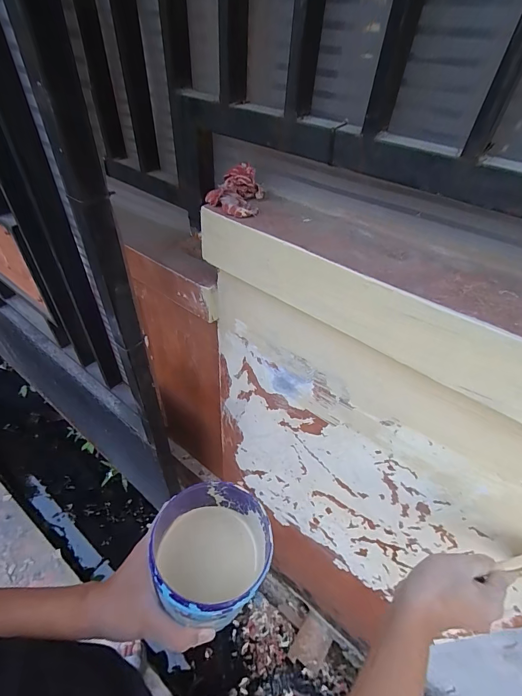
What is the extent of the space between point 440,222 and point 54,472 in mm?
2108

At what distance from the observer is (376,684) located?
0.317 m

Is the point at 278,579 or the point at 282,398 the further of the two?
the point at 278,579

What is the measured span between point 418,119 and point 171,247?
0.462 metres

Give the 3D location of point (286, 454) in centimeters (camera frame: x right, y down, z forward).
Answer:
(5.4, 23.0, 71.6)

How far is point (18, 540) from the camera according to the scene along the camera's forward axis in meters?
1.306

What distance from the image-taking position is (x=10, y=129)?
0.416 metres

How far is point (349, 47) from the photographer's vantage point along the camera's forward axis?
0.366 meters

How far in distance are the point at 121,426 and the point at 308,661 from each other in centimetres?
110.5

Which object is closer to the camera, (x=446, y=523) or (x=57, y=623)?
(x=57, y=623)

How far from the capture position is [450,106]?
0.323 meters

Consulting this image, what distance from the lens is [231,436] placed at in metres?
0.827

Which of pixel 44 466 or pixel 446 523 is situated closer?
pixel 446 523

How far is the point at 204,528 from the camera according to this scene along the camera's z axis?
1.217ft

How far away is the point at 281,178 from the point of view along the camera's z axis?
1.555 feet

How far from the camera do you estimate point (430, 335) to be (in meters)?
0.341

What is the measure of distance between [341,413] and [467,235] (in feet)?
0.966

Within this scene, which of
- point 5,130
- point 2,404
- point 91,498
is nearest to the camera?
point 5,130

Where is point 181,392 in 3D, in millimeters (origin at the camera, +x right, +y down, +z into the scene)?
(-231, 130, 967)

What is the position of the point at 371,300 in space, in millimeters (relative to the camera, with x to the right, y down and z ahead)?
(119, -51, 359)

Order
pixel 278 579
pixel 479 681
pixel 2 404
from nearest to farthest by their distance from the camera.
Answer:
1. pixel 479 681
2. pixel 278 579
3. pixel 2 404

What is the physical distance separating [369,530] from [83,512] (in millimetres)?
1535

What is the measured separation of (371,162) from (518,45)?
0.135 metres
